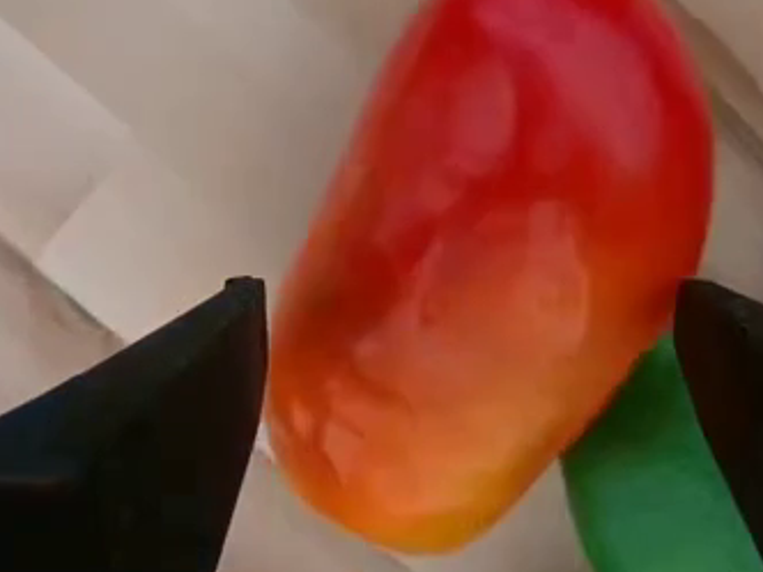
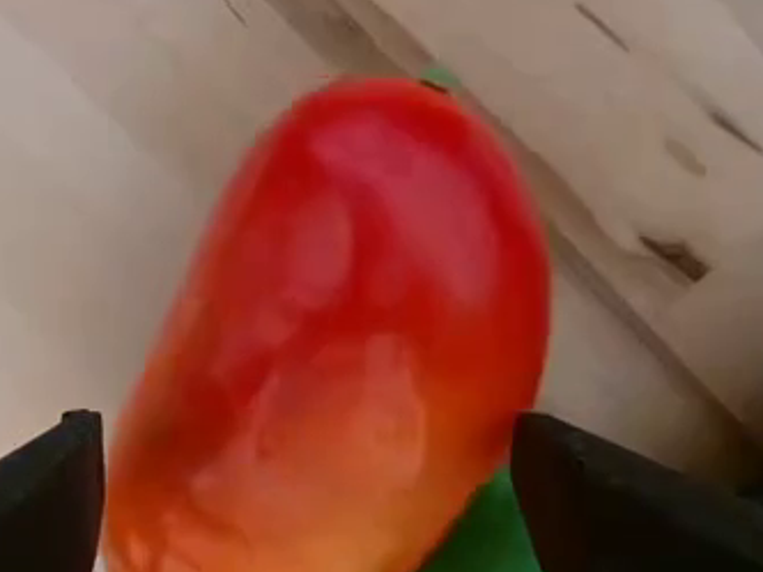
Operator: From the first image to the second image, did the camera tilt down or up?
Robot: up
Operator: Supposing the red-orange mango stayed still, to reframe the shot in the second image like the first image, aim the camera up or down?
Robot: down
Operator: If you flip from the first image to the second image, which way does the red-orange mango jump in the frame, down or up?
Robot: down
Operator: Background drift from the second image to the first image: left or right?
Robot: right
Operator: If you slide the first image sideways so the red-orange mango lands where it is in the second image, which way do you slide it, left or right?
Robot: left
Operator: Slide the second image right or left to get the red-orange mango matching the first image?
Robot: right
